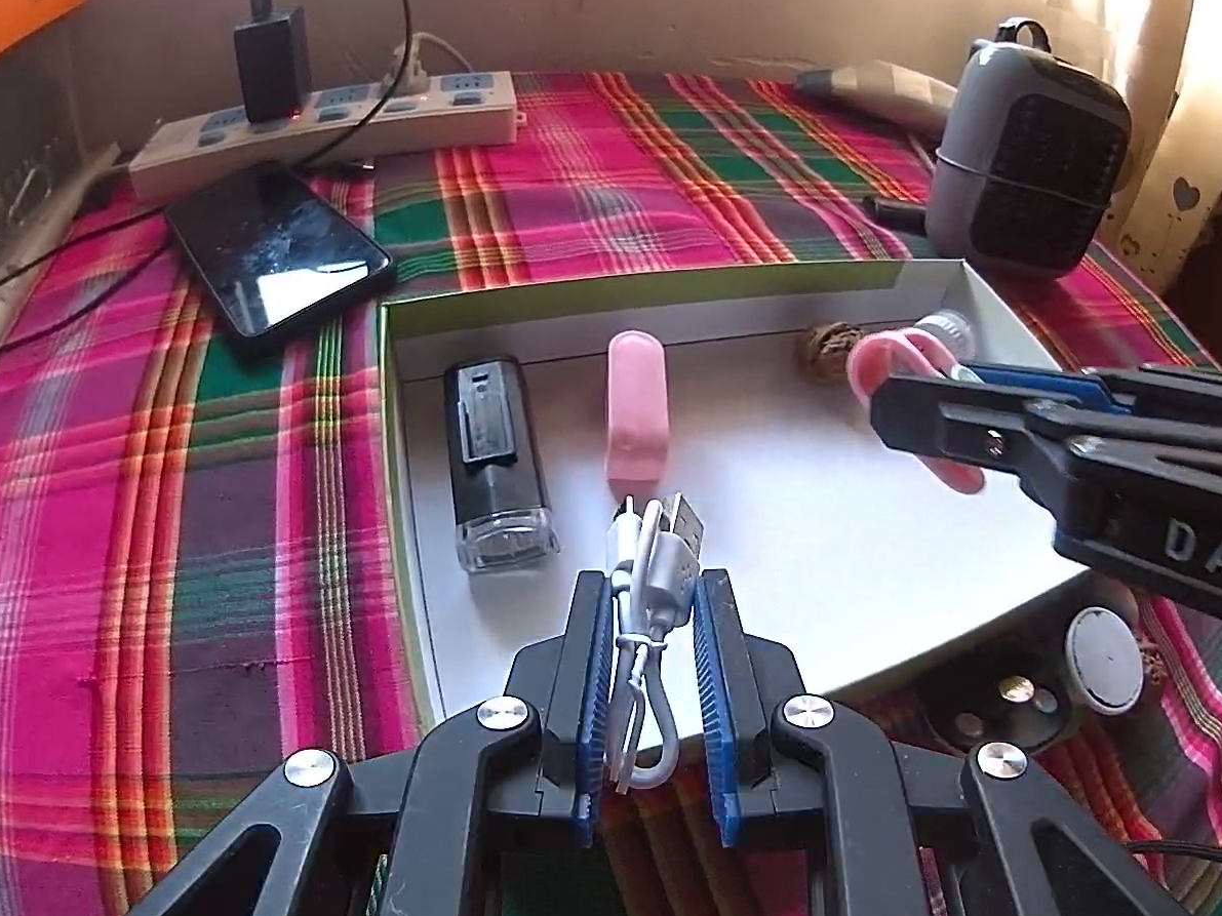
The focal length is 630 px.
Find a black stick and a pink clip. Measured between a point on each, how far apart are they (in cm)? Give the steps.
Black stick: at (495, 467), depth ≈ 16.5 cm
Pink clip: at (638, 410), depth ≈ 18.3 cm
Offset in the image plane ≈ 4.1 cm
Depth offset = 18.3 − 16.5 = 1.8 cm
Total distance = √(offset in the image plane² + depth offset²) = √(4.1² + 1.8²) = 4.5 cm
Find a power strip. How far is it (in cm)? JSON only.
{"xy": [323, 128], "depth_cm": 29.7}
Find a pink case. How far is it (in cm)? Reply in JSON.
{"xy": [888, 359], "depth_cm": 14.9}
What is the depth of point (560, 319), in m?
0.210
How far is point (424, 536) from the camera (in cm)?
17.0
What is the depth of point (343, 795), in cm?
6.1
